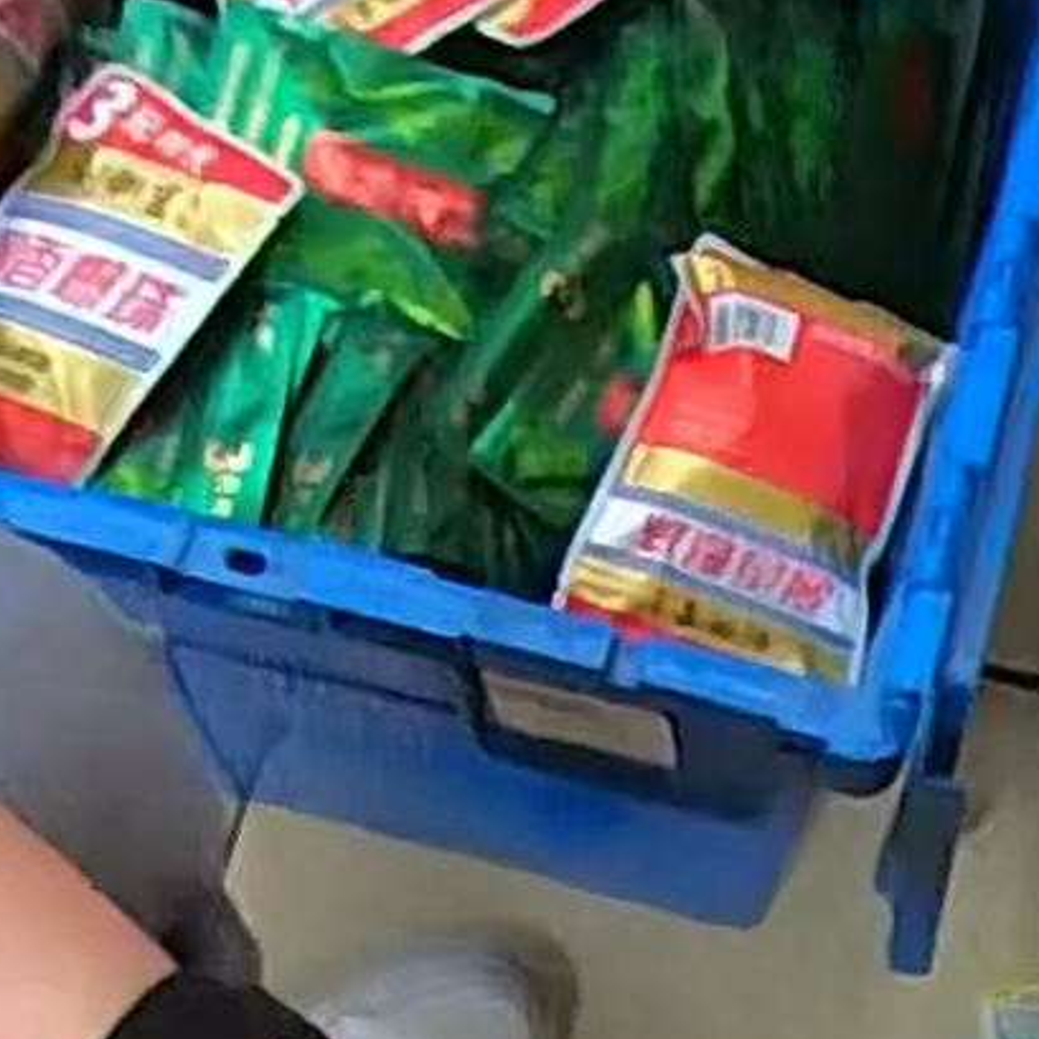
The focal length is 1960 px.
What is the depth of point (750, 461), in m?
0.60
